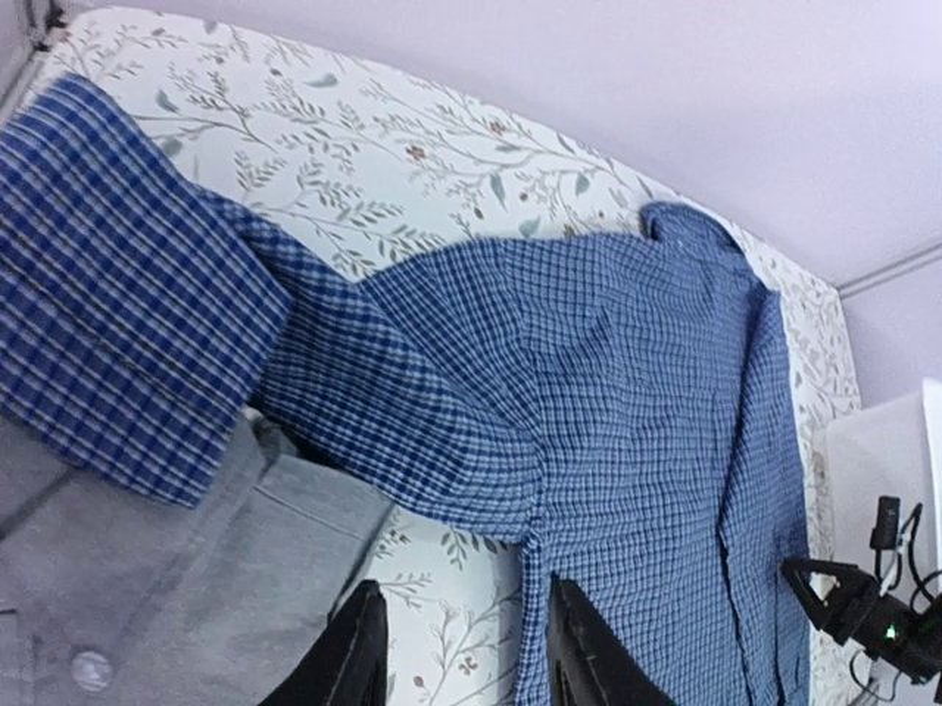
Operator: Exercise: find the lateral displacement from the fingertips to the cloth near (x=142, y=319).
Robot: Something like 9.1cm left.
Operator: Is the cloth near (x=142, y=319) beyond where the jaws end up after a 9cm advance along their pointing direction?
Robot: No.
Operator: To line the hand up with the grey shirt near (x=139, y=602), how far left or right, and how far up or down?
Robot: 9.9cm left and 3.3cm down in the end effector's frame.
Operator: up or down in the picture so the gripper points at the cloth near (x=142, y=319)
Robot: Shift up.
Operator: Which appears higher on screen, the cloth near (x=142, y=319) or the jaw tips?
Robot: The cloth near (x=142, y=319) is higher in the shot.
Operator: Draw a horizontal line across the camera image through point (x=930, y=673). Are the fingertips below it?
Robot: No.
